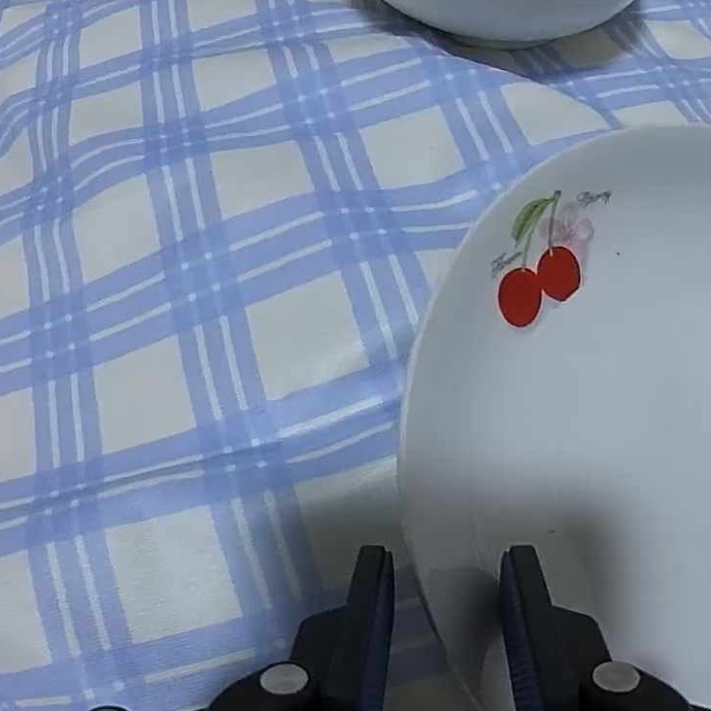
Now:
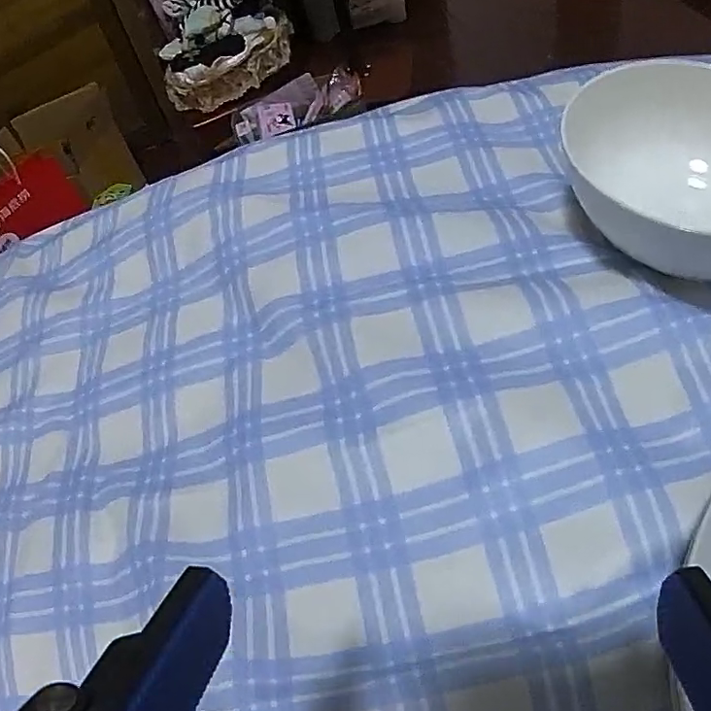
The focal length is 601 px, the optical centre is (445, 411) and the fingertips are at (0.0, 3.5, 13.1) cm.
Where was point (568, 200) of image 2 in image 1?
out of view
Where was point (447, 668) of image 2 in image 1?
[112, 495]
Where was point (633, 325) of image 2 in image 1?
[397, 78]
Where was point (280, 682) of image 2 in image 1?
out of view
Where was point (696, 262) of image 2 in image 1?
[486, 13]
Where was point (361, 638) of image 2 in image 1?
[32, 463]
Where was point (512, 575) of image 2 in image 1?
[208, 373]
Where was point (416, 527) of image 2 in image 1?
[103, 321]
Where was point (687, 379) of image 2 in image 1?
[462, 135]
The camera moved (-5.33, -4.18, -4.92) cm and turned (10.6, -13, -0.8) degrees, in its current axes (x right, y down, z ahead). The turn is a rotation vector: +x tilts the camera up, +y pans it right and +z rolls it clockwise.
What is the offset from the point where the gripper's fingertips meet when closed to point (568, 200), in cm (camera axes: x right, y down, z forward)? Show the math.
In image 1: out of view, so can't triangulate
Depth ≈ 31.1 cm
Right of the camera ≈ 6.8 cm
Down from the camera ≈ -11.6 cm
From the fingertips = (right, down, depth) - fingertips = (6.8, -11.6, 31.1) - (0.0, 3.5, 13.1) = (6.8, -15.1, 18.0) cm
Between the fingers? no
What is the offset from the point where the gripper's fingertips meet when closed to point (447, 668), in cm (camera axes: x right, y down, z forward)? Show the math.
In image 1: (112, 495)
Lens distortion: too large to triangulate
Depth ≈ 19.3 cm
Right of the camera ≈ 0.1 cm
Down from the camera ≈ 8.8 cm
From the fingertips = (right, down, depth) - fingertips = (0.1, 8.8, 19.3) - (0.0, 3.5, 13.1) = (0.1, 5.3, 6.2) cm
Between the fingers? no
